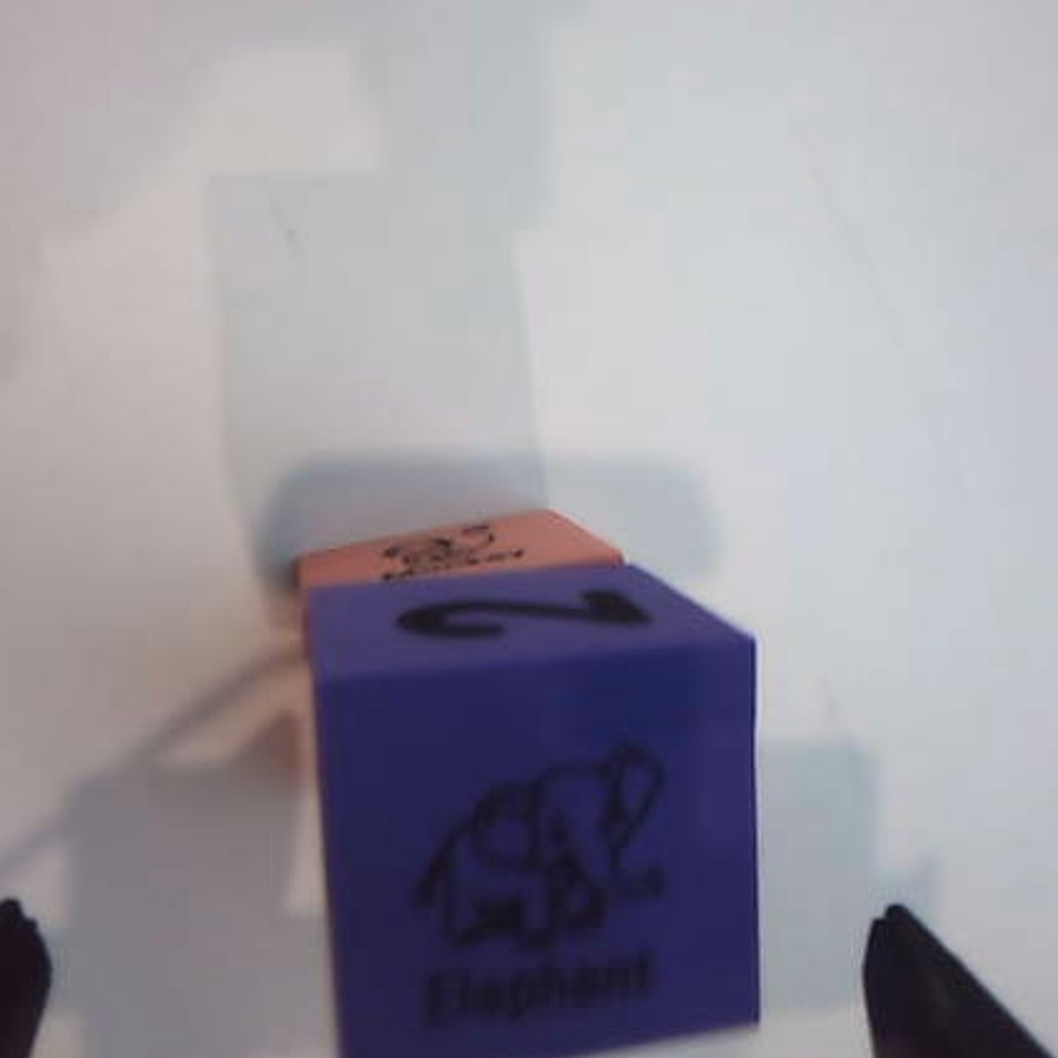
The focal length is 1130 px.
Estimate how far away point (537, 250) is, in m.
0.212
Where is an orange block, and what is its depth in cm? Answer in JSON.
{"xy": [457, 555], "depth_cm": 18.8}
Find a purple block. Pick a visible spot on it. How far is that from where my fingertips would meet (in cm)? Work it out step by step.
Where the fingertips would meet: pixel (457, 947), depth ≈ 9.6 cm
Purple block: pixel (537, 824), depth ≈ 12.4 cm
Ahead = object depth - fingertip depth = 12.4 - 9.6 = 2.8 cm
Right of the fingertips ≈ 0.6 cm
Down from the fingertips ≈ -0.2 cm
Distance = sqrt(ahead^2 + right^2 + down^2) = sqrt(2.8^2 + 0.6^2 + (-0.2)^2) = 2.9 cm
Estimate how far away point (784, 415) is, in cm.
22.9
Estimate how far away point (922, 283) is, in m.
0.230
